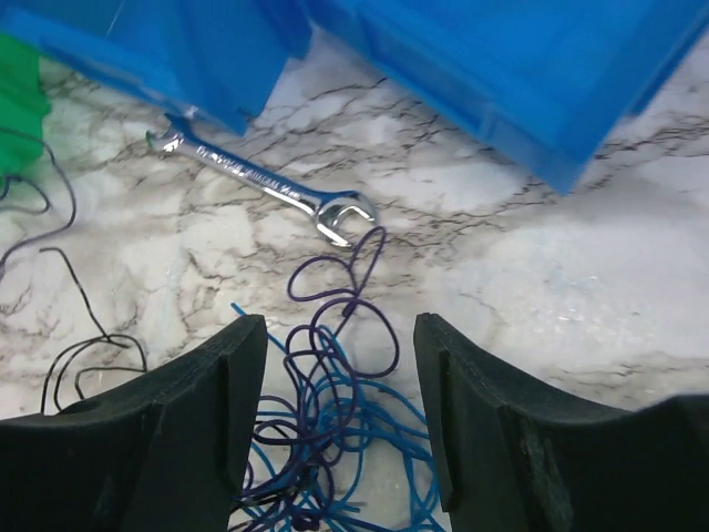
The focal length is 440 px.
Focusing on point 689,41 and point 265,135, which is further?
point 265,135

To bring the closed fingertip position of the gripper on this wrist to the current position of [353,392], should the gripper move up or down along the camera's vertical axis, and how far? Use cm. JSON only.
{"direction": "down", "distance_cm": 3.7}

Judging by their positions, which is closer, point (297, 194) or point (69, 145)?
point (297, 194)

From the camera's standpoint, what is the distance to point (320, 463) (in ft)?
0.636

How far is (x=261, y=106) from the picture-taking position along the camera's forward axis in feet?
0.791

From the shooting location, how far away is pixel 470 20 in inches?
8.81

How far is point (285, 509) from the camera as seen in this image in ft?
0.623

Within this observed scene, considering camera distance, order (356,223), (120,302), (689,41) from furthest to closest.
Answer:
1. (120,302)
2. (356,223)
3. (689,41)

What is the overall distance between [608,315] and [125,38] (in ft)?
1.035

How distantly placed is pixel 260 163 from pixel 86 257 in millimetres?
118

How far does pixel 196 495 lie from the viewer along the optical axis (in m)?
0.085

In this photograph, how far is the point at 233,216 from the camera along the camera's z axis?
0.772 feet

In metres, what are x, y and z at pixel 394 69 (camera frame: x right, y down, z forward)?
(0.017, -0.092, 0.200)

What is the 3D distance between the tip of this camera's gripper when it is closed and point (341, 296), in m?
0.063

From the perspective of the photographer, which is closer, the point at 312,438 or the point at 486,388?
the point at 486,388

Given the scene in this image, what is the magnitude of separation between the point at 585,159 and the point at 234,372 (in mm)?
128

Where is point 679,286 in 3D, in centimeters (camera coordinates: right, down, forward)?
(13.5, 0.8, 18.0)

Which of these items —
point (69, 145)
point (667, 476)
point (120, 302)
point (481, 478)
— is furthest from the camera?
point (69, 145)

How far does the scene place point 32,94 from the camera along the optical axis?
270mm

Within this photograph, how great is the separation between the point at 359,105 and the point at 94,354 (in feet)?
0.650

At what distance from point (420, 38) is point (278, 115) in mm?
100

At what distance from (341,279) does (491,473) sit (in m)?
0.150

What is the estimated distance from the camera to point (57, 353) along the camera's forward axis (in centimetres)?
24.3

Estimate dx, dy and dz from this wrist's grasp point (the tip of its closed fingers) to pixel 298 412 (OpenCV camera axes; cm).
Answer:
(-2.1, 4.7, 5.0)

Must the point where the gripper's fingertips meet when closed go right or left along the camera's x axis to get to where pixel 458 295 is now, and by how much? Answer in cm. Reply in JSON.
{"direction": "right", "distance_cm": 5.2}

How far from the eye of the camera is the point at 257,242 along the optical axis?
22.9 cm

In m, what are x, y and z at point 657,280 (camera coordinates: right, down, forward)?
(0.127, 0.005, 0.182)
